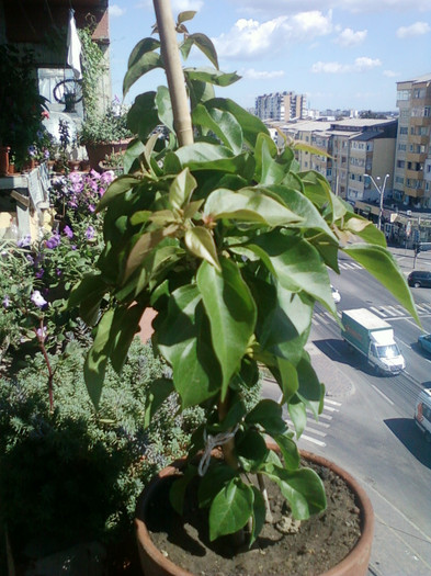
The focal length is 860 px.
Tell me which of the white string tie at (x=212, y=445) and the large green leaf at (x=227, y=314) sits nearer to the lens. large green leaf
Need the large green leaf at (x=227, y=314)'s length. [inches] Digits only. 5.0
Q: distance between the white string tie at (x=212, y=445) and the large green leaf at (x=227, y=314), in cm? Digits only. 27.7
